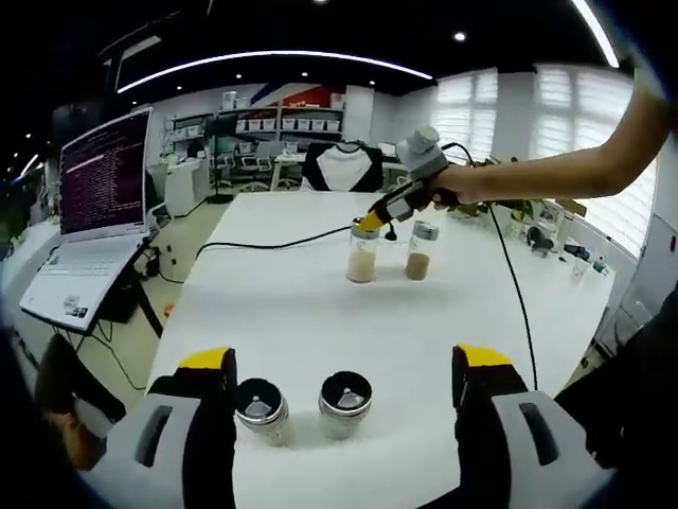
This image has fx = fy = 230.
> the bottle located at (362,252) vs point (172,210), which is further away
Point (172,210) is the farther one.
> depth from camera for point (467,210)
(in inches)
It's about 40.8in away.
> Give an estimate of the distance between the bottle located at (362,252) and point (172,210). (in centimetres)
It comes to 339.1cm.
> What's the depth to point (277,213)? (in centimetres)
Roughly 77.9cm from the viewpoint.
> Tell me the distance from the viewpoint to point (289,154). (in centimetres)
321.9cm, roughly.
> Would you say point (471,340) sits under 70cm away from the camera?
yep
